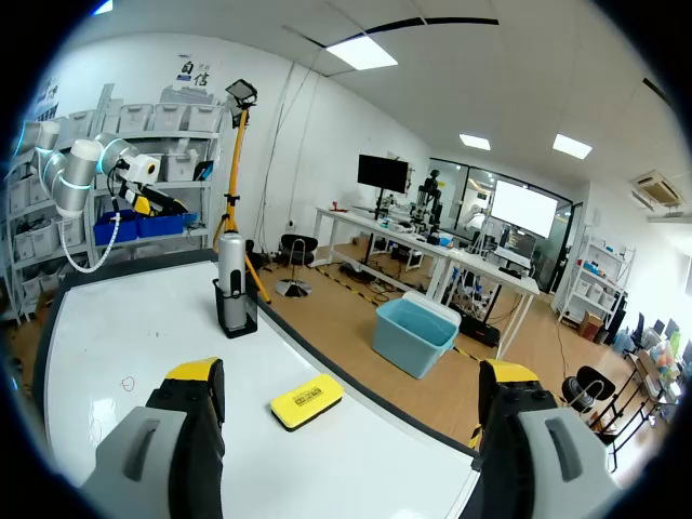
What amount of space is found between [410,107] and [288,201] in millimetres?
2620

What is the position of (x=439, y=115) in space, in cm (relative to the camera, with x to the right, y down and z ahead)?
(150.8, -256.6, 309.0)

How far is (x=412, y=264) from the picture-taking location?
12.192ft

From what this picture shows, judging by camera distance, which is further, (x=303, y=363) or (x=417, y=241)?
(x=417, y=241)

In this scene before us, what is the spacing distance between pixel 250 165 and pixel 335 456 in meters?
2.746

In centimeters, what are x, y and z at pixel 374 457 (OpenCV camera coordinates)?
(3.1, 25.8, 22.2)

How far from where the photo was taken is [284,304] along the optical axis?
1.920 metres

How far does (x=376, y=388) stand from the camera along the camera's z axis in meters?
1.242

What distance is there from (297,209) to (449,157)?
4359mm

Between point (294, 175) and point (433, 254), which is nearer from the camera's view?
point (433, 254)

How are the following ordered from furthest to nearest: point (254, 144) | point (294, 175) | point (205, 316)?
point (294, 175)
point (254, 144)
point (205, 316)

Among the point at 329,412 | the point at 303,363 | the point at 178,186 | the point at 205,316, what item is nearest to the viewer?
the point at 329,412

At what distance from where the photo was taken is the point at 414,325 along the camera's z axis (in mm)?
1655

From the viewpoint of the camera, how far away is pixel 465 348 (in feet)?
5.682

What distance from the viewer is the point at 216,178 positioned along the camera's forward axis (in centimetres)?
203.0

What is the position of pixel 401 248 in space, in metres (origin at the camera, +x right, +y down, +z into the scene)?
(0.831, -0.274, 3.723)

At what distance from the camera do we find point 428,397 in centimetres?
120.5

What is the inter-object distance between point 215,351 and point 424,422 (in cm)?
120.5

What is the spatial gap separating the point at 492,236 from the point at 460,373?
173.5 cm

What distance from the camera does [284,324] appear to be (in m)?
0.474

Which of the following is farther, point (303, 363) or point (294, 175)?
point (294, 175)

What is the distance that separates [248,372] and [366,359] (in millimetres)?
1275

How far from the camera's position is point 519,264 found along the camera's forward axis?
1465 mm
